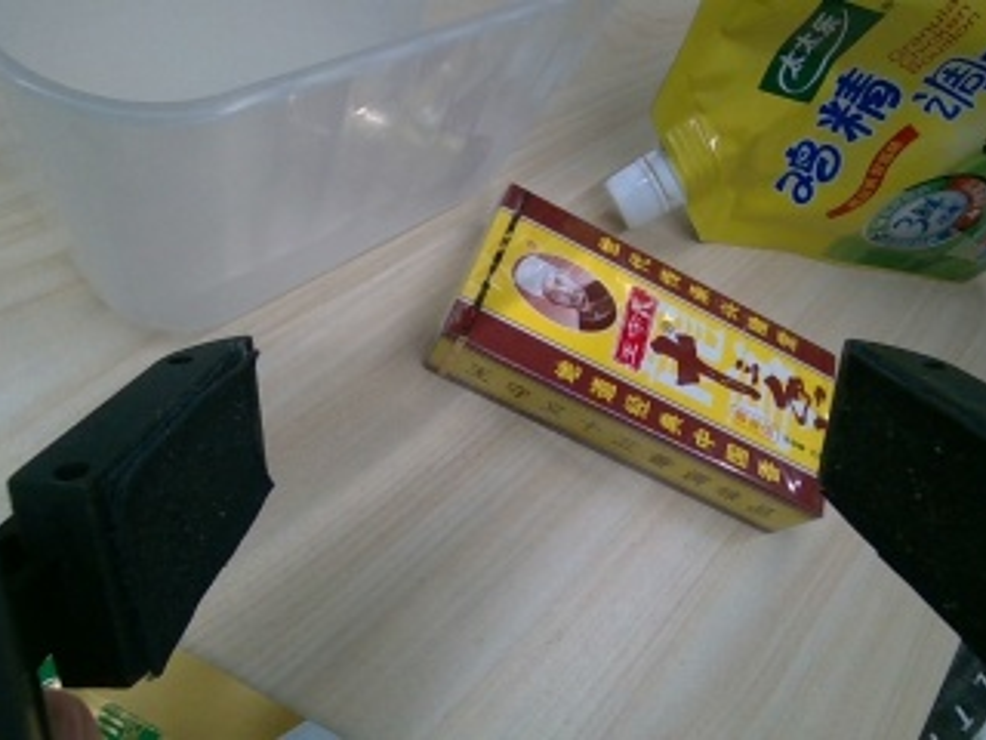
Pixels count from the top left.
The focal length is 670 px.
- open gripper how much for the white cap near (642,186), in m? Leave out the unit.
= 0.021
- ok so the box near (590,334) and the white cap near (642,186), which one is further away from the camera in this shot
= white cap
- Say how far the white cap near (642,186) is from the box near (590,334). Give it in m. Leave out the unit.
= 0.071
